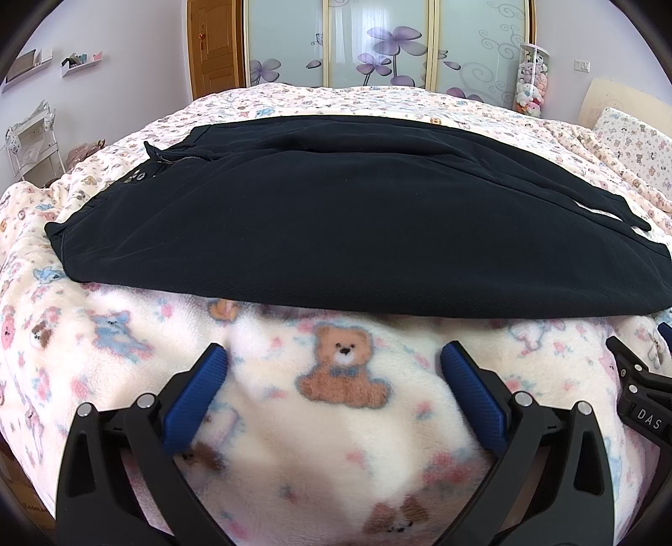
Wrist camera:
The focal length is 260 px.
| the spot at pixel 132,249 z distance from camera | 13.0 cm |
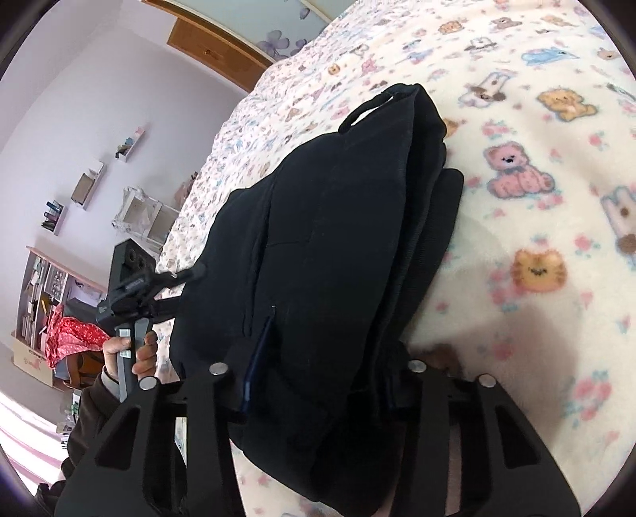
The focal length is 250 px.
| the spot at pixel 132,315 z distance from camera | 23.8 cm |
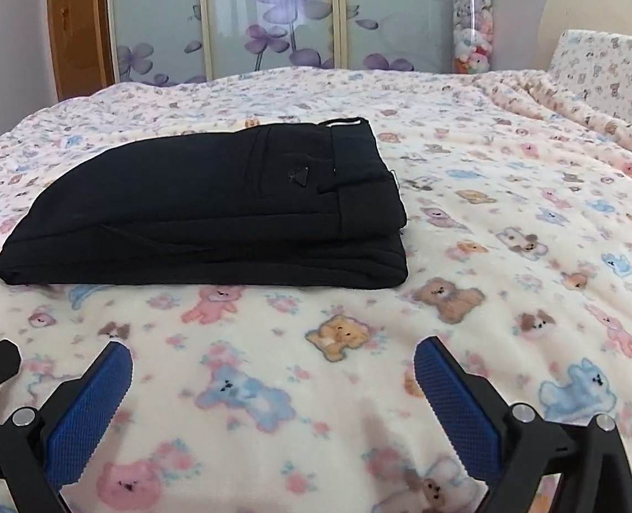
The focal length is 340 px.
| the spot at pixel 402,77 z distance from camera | 96.9 cm |
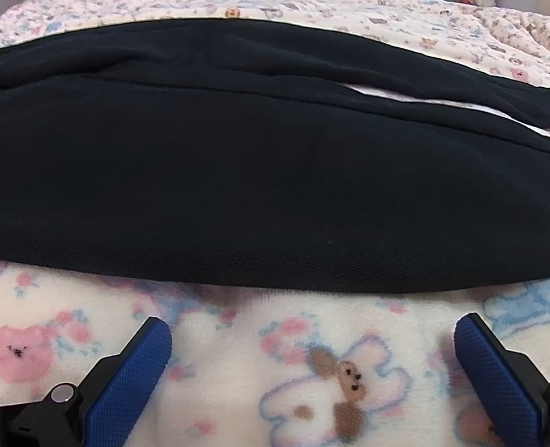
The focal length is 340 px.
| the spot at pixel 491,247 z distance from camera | 12.6 cm |
